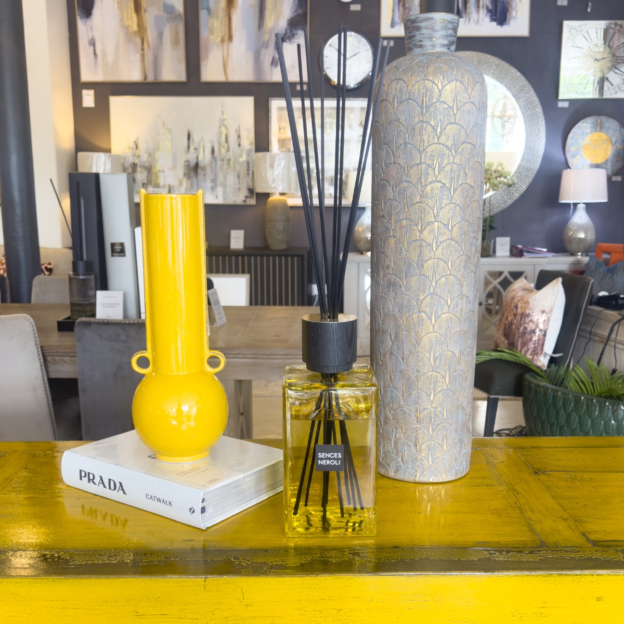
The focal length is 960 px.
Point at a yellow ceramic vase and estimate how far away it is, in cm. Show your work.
Pixel: (177, 334)
Endpoints: (171, 196), (182, 462)
Size in the image = √((182 - 171)² + (462 - 196)²) = 266 px
Real size ≈ 36.6 cm
Depth = focal length · real size / size in the image = 960 · 36.6 / 266 = 132.1 cm
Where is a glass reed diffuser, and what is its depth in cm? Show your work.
Pixel: (327, 342)
Endpoints: (331, 533), (339, 28)
Size in the image = √((339 - 331)² + (533 - 28)²) = 505 px
Real size ≈ 65.2 cm
Depth = focal length · real size / size in the image = 960 · 65.2 / 505 = 123.9 cm
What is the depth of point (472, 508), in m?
1.317
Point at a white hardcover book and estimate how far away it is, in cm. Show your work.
Pixel: (177, 482)
Endpoints: (60, 471), (283, 484)
Size in the image = √((283 - 60)² + (484 - 471)²) = 223 px
Real size ≈ 30.7 cm
Depth = focal length · real size / size in the image = 960 · 30.7 / 223 = 132.2 cm
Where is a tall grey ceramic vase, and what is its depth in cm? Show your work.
Pixel: (427, 252)
Endpoints: (423, 481), (430, 13)
Size in the image = √((430 - 423)² + (481 - 13)²) = 468 px
Real size ≈ 66.2 cm
Depth = focal length · real size / size in the image = 960 · 66.2 / 468 = 135.8 cm
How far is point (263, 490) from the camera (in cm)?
133.8
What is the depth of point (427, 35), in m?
1.341
